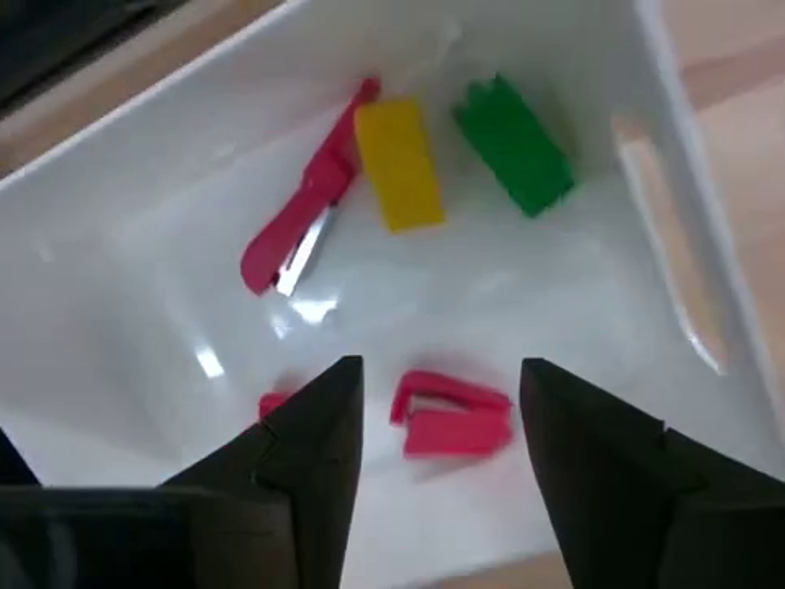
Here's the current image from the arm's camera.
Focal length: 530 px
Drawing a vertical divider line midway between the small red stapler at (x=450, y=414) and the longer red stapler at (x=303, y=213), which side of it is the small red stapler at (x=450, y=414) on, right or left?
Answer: Right.
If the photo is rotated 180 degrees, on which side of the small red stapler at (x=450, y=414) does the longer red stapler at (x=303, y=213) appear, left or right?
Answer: Right.
